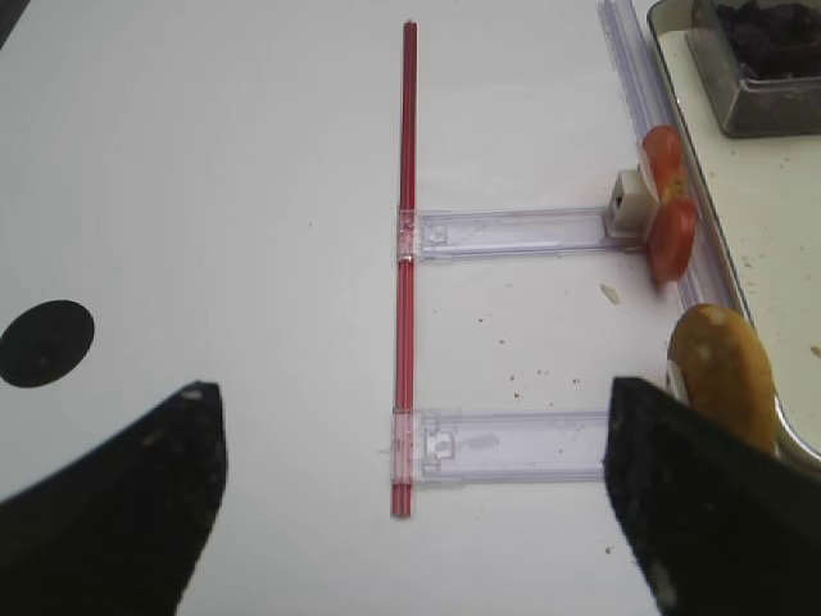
The tomato slice at column 671, row 238: how far in front of the fingers, along the direction the hand points in cm? Just the number.
21.6
Does the end effector have to travel left to line up with the tomato slice at column 671, row 238? Reply YES or NO.
NO.
